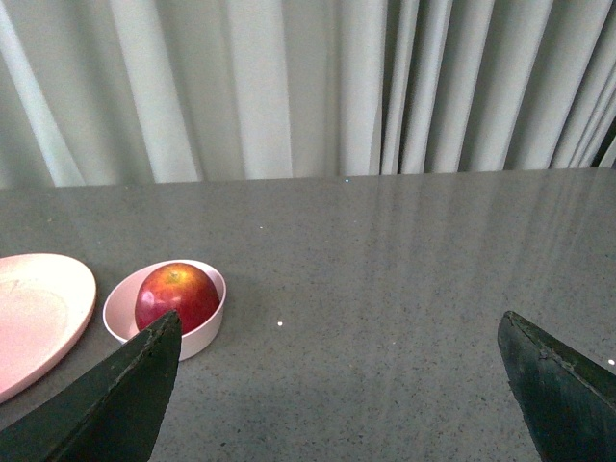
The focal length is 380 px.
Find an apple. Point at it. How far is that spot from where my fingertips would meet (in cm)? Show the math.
Where the fingertips would meet: pixel (338, 321), depth ≈ 10.0 cm
Apple: pixel (176, 286), depth ≈ 35.7 cm
Forward = object depth - fingertip depth = 35.7 - 10.0 = 25.7 cm
Right of the fingertips ≈ -13.1 cm
Down from the fingertips ≈ 2.5 cm
Total distance = √(forward² + right² + down²) = √(25.7² + (-13.1)² + 2.5²) = 29.0 cm
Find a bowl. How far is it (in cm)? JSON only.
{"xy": [118, 310], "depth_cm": 38.6}
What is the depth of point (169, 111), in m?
0.642
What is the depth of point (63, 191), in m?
0.693
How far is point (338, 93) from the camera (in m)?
0.649
